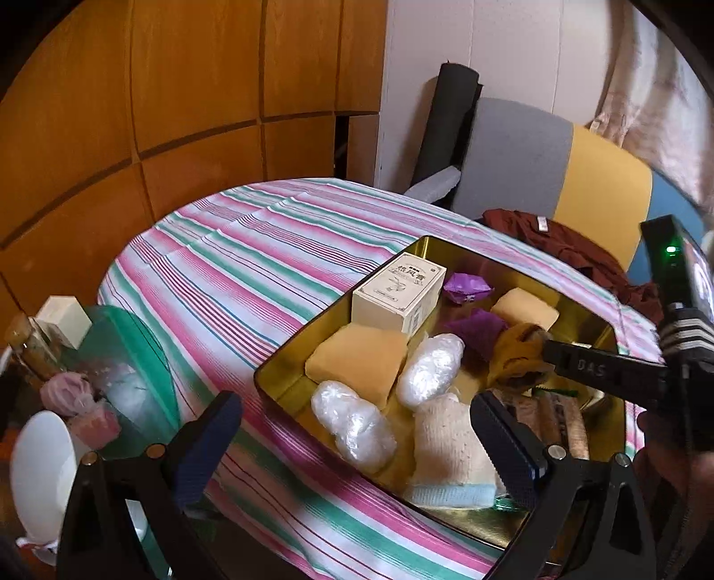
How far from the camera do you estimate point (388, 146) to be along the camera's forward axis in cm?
122.5

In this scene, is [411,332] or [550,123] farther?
[550,123]

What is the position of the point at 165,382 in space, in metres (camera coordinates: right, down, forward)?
(-0.186, 0.070, 0.216)

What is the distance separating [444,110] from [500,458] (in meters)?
1.202

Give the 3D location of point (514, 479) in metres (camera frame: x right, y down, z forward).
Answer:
(0.051, 0.053, 0.064)

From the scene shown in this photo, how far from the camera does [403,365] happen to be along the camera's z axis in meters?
0.211

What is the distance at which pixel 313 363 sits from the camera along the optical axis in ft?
0.694

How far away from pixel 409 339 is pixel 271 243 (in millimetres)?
258

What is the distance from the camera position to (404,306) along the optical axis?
22.2 centimetres

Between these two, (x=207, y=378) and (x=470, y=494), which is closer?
(x=470, y=494)

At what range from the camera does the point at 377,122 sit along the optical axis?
1138 mm

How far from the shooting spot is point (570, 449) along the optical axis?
14.7cm

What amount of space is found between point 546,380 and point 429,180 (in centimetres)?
70.4

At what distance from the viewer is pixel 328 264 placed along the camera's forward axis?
1.171ft

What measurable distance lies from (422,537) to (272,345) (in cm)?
20.9

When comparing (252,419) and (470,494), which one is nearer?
(470,494)

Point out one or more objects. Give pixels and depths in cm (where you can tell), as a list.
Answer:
- knitted cloth (450,455): 13.5 cm
- cream box (398,292): 23.6 cm
- striped tablecloth (250,250): 37.5 cm
- white bowl (40,469)
- green glass side table (129,357)
- gold tin tray (285,353): 19.1 cm

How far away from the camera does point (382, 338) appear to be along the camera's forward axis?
217 mm
